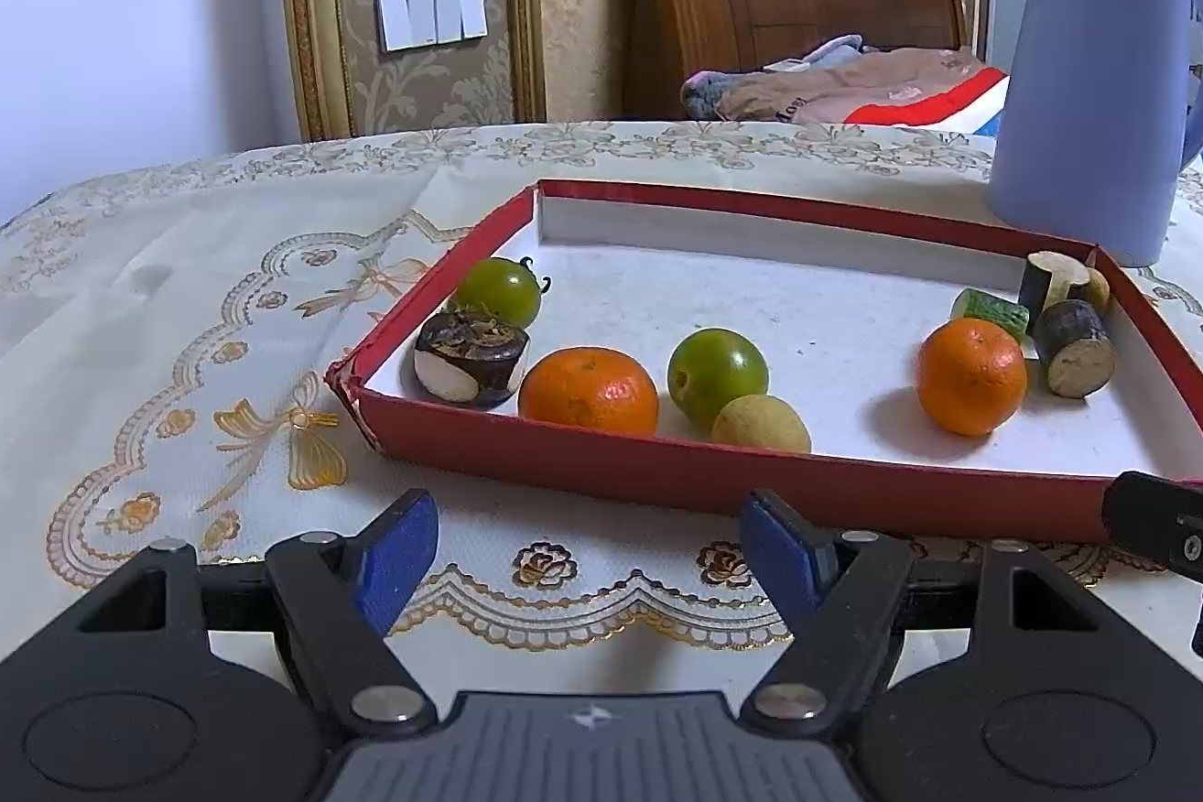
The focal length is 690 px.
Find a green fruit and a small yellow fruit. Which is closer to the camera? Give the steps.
Green fruit: at (716, 366), depth ≈ 22.3 cm
Small yellow fruit: at (757, 420), depth ≈ 20.0 cm
Depths: 20.0 < 22.3
Closer: small yellow fruit
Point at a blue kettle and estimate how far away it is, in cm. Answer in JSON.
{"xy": [1098, 131], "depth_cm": 33.7}
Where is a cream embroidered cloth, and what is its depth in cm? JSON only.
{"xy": [111, 378], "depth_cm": 26.9}
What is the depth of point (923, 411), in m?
0.238
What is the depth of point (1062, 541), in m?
0.175
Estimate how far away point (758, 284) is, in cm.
32.6
